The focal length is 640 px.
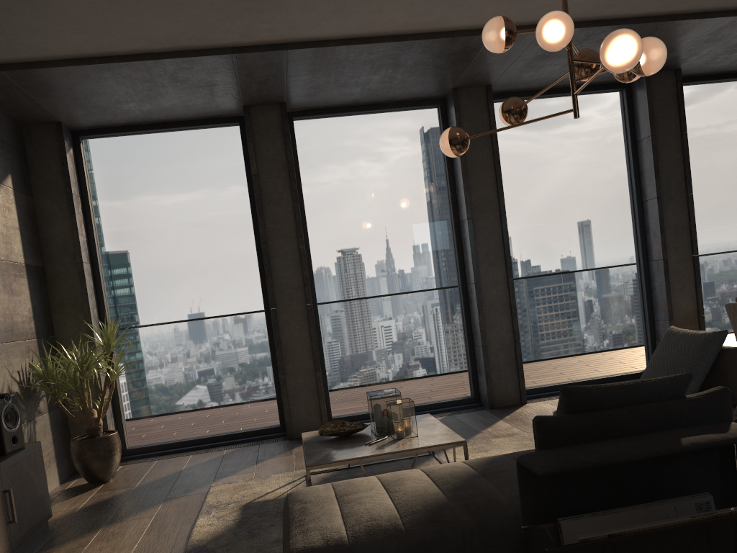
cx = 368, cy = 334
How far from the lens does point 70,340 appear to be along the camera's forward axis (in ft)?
18.1

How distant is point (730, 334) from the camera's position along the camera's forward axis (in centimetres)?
666

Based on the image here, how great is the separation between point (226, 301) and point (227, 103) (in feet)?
5.74

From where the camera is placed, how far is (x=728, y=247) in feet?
21.7

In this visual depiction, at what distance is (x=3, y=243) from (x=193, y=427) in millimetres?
2252

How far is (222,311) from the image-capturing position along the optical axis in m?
5.95

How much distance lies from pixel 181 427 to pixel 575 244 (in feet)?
13.9

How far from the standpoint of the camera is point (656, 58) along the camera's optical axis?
3.23 metres

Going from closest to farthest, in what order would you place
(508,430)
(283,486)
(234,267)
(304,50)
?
(283,486) < (304,50) < (508,430) < (234,267)

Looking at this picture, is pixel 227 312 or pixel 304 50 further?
pixel 227 312

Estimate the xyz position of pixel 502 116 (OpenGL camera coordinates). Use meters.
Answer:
(0.90, 1.46, -4.24)

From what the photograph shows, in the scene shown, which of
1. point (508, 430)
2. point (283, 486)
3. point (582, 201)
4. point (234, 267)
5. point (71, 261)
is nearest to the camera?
point (283, 486)

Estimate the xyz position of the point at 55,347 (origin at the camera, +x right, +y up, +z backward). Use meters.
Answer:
(-2.71, -0.11, -5.50)

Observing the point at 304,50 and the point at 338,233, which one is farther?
the point at 338,233

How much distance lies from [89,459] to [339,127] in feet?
12.0

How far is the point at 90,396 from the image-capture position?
5.11 meters

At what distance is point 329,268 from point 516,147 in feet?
7.21

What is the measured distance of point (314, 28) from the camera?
170 inches

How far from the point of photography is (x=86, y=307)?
18.1 feet

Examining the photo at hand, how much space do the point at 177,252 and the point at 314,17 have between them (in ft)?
8.47

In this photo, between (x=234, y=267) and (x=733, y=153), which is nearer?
(x=234, y=267)

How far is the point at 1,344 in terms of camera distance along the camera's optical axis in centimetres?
446

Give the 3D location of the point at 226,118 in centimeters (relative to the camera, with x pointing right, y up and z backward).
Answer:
(-131, 199, -584)
